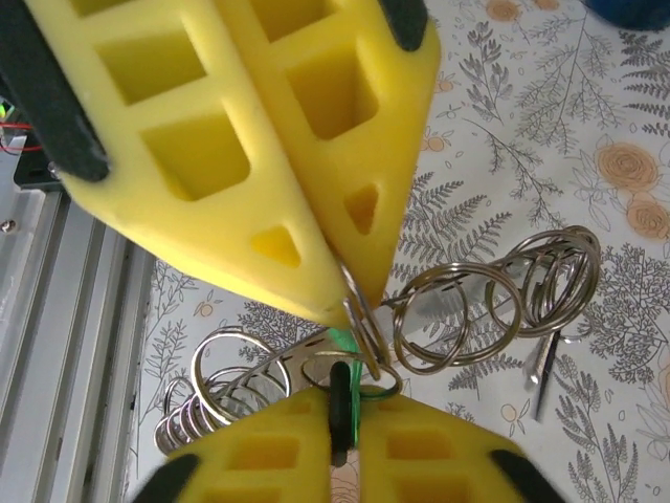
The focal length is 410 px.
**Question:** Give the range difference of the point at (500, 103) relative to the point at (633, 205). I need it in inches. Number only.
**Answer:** 1.7

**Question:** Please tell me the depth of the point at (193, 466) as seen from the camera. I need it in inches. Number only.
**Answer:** 2.4

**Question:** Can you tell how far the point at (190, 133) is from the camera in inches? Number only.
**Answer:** 2.0

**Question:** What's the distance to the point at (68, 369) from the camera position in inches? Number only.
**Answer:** 9.3

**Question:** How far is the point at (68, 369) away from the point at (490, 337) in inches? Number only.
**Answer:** 9.7

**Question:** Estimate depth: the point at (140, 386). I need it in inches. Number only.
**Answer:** 9.1

